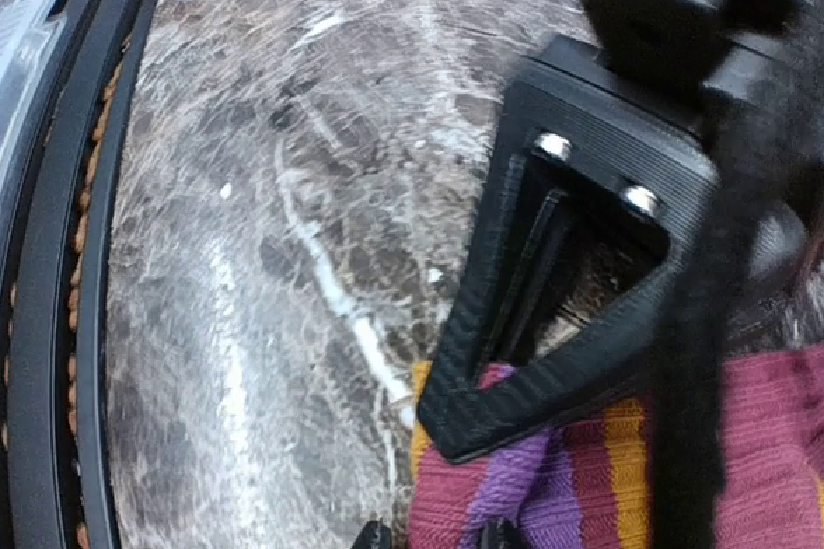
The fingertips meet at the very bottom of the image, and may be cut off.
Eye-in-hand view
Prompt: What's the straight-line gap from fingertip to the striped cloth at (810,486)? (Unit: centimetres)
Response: ~10 centimetres

